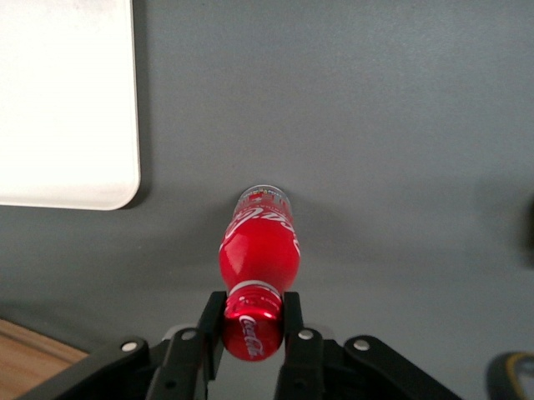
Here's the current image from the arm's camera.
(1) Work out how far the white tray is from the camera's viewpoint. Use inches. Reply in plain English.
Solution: The white tray sits 11.0 inches from the camera.
